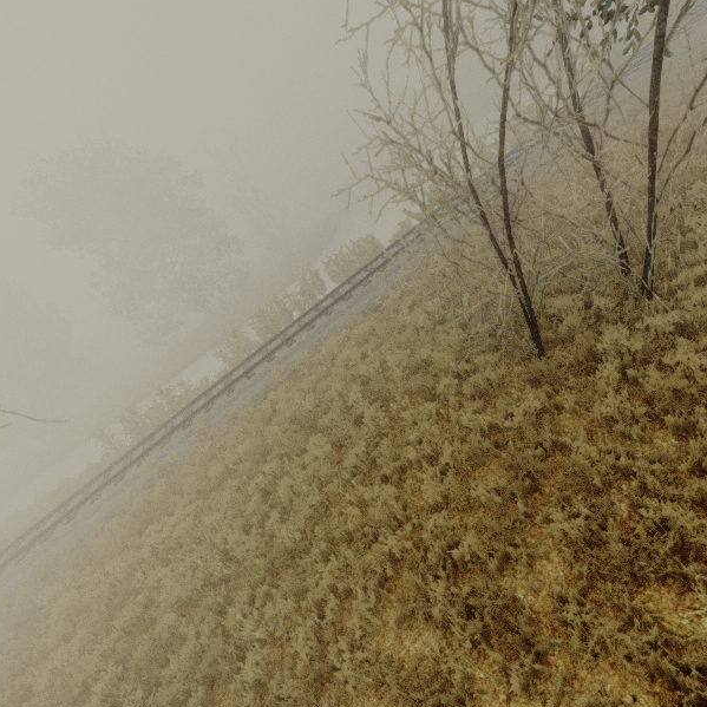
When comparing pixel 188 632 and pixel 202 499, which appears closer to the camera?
pixel 188 632

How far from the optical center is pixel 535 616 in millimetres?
4194

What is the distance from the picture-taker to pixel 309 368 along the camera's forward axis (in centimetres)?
1310

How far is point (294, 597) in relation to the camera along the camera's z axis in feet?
19.5

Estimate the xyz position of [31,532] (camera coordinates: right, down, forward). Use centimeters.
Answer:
(-1250, 695, 1448)

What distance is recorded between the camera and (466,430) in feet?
21.5

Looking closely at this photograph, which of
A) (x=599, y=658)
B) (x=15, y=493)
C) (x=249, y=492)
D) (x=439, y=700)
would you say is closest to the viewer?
(x=599, y=658)

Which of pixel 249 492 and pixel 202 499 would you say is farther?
pixel 202 499

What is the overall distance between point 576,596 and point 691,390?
277 centimetres

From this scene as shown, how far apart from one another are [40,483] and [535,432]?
31.8 m

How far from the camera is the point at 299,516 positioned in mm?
6887

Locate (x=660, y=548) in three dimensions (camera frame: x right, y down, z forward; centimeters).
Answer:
(295, 187, 369)

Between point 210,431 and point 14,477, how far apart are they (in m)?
29.7

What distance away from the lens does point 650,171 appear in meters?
5.34

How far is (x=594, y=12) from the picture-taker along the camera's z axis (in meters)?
4.98

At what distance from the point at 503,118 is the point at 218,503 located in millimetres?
9411

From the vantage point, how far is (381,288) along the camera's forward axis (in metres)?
14.6

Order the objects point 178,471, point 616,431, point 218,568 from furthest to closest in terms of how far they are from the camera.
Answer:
point 178,471 > point 218,568 > point 616,431

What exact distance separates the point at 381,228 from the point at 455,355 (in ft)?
72.4

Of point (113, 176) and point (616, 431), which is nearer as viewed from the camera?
point (616, 431)

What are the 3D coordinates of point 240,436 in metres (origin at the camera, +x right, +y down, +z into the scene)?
(-3.44, 2.49, 11.37)
